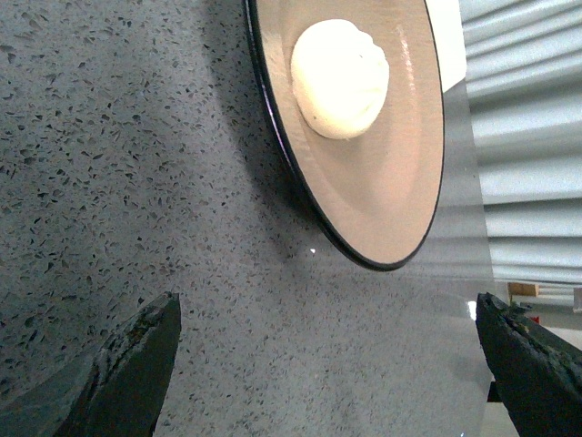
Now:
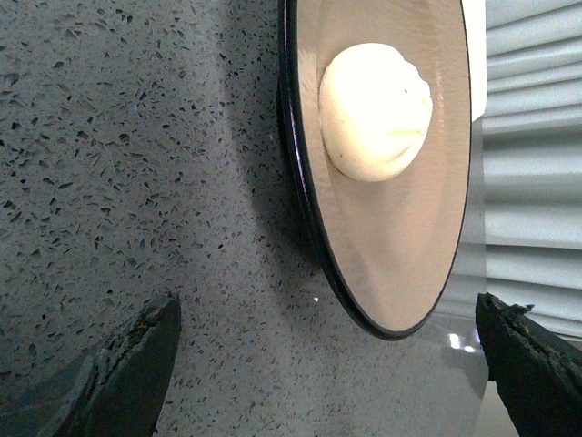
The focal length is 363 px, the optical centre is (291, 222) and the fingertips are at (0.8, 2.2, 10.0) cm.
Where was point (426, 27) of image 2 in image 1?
[386, 1]
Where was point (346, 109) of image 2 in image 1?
[313, 77]
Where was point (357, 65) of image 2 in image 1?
[319, 39]
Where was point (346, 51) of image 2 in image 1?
[308, 29]
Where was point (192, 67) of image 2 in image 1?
[182, 58]
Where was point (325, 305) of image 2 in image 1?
[322, 256]
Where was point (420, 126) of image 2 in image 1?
[378, 84]
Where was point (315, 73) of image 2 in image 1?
[281, 50]
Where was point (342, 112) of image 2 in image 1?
[309, 80]
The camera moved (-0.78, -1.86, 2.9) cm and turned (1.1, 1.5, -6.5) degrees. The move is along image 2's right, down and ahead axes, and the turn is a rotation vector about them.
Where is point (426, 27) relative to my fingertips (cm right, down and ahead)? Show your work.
Match in image 1: (386, 1)
Lens distortion: small
With the camera's turn undone = (386, 1) rotated by (-1.1, -1.5, 6.5) degrees = (398, 23)
Parallax in x = 398 - 426 = -28 px
Pixels from centre = 398 - 291 = 107 px
Depth = (focal length * move right - pixels from centre * move ahead) / parallax = (363 * (-0.78) - 107 * 2.9) / (-28) = (-283.14 - 310.3) / (-28) = -593.44 / (-28) = 21.2 cm
Right of the camera: about 8.0 cm
Down from the camera: about -11.5 cm
From the fingertips = (right, down, depth) - fingertips = (8.0, -11.5, 21.2) - (0.8, 2.2, 10.0) = (7.2, -13.7, 11.2) cm
If I closed now, would that point be between the fingertips? no
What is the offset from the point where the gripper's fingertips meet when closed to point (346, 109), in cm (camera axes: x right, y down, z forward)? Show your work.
Match in image 1: (313, 77)
Lens distortion: small
With the camera's turn undone = (313, 77) rotated by (-1.1, -1.5, 6.5) degrees = (319, 88)
Parallax in x = 319 - 346 = -27 px
Pixels from centre = 319 - 291 = 28 px
Depth = (focal length * move right - pixels from centre * move ahead) / parallax = (363 * (-0.78) - 28 * 2.9) / (-27) = (-283.14 - 81.2) / (-27) = -364.34 / (-27) = 13.5 cm
Right of the camera = (x - centre x) * depth / focal length = (346 - 291) * 13.5 / 363 = 2.0 cm
Down from the camera = (y - centre y) * depth / focal length = (109 - 222) * 13.5 / 363 = -4.2 cm
From the fingertips = (right, down, depth) - fingertips = (2.0, -4.2, 13.5) - (0.8, 2.2, 10.0) = (1.2, -6.4, 3.5) cm
If I closed now, would that point be between the fingertips? no
